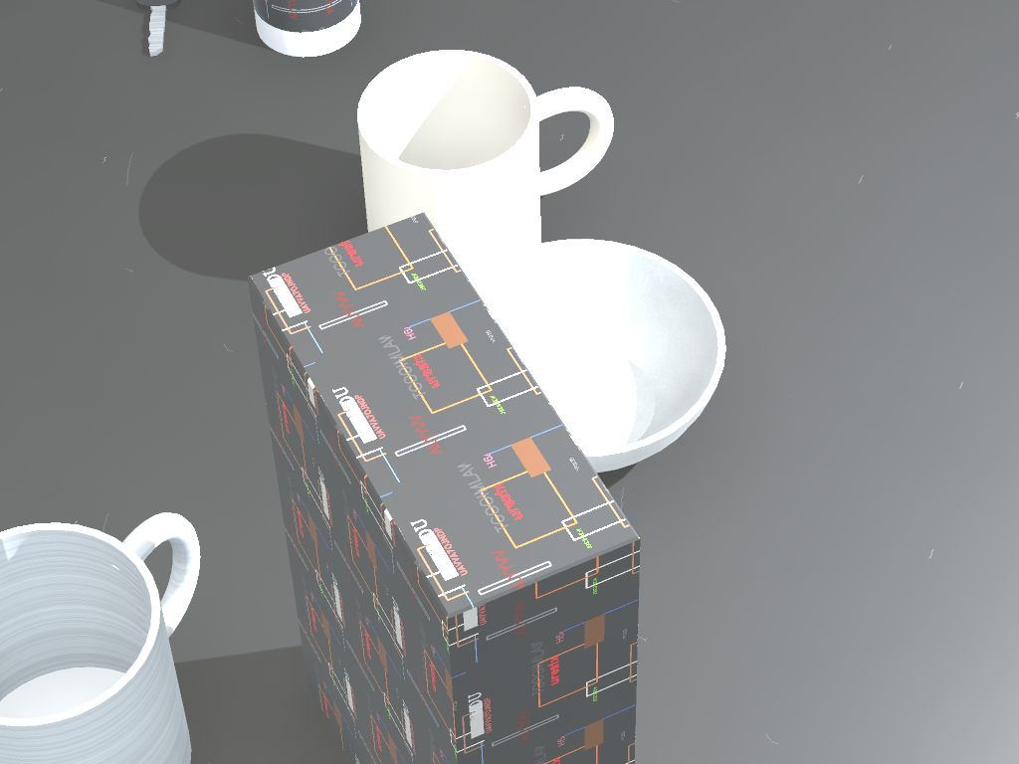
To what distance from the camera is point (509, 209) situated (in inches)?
41.31

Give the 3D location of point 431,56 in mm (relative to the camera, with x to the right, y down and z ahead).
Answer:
(-32, -135, 1067)

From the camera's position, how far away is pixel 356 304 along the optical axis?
77.9 centimetres

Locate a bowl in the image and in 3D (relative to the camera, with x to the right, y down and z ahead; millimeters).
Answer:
(609, 341), at (41, -17, 1056)

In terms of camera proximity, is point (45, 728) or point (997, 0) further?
point (997, 0)

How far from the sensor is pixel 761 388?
3.433ft

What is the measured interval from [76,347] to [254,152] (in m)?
0.132

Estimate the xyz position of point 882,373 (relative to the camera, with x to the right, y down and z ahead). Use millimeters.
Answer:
(152, -3, 1050)

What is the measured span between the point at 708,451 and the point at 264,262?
213 mm

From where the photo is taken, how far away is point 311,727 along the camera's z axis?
3.103ft

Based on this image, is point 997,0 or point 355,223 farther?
point 997,0

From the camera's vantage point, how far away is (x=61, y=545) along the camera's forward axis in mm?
903

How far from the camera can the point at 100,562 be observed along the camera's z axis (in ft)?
2.971

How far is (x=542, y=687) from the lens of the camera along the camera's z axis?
75.2cm

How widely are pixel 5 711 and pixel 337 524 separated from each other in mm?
216

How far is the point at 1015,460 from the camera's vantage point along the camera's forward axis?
3.344 feet

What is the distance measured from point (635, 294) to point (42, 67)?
0.316 meters
